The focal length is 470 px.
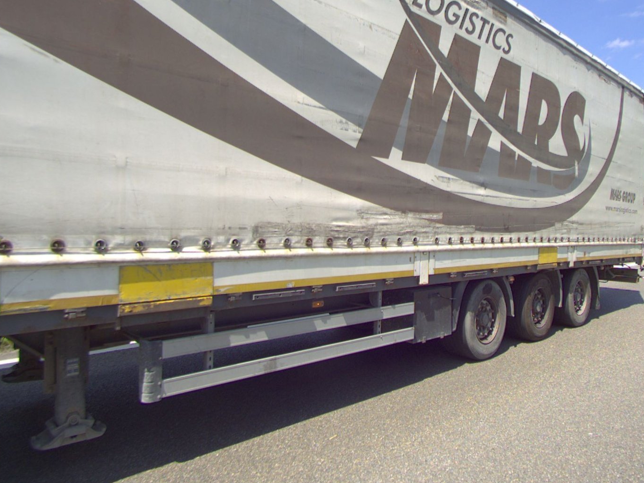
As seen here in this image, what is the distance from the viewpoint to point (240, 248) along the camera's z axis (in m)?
3.06

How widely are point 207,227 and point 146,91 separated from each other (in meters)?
0.84

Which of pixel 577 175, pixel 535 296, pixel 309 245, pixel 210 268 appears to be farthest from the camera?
pixel 577 175

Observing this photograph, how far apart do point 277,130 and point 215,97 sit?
0.48 m

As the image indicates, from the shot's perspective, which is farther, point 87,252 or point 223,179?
point 223,179

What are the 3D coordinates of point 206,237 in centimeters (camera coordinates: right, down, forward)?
(-71, -2, 293)

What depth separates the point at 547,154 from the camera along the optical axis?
5784 mm

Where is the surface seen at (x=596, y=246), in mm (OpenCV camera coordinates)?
(4177, 76, 6891)

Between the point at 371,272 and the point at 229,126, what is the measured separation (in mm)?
1628

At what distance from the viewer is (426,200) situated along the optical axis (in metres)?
4.27

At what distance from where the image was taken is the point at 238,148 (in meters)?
3.09

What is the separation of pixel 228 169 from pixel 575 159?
533 centimetres

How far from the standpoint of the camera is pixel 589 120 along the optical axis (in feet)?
21.8

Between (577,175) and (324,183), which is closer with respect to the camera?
(324,183)

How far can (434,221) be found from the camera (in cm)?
435

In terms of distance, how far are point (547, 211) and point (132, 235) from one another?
5.02 m

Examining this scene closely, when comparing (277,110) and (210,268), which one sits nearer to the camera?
(210,268)

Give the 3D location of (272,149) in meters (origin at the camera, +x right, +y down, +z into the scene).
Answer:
(-0.34, -0.61, 3.21)

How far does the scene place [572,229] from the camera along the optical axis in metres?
6.32

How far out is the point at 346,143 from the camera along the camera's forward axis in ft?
12.0

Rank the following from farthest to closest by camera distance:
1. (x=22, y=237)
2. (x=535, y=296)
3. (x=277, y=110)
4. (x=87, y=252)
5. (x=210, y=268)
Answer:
1. (x=535, y=296)
2. (x=277, y=110)
3. (x=210, y=268)
4. (x=87, y=252)
5. (x=22, y=237)

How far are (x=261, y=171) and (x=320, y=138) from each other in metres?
0.55

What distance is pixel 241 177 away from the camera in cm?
310
